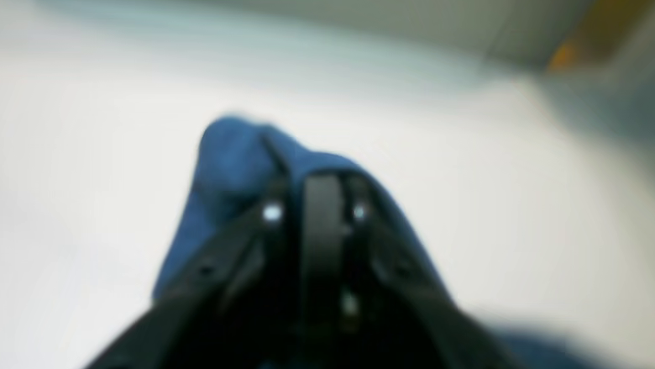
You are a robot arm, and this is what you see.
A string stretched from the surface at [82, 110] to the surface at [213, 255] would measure 37.4 centimetres.
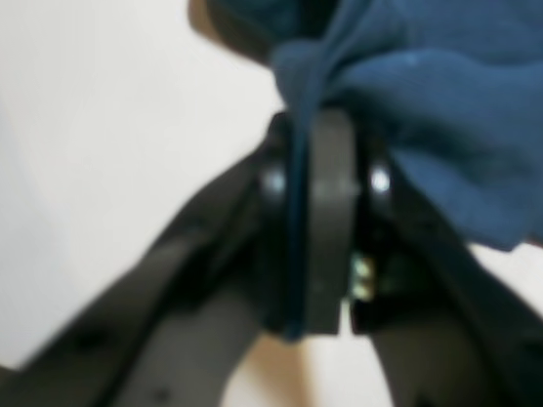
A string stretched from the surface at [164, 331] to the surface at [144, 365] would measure 0.6 centimetres.
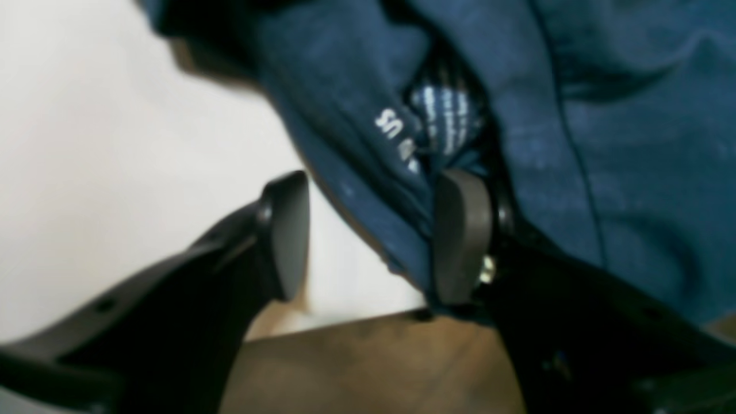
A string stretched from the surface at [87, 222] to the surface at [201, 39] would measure 7.2 centimetres.
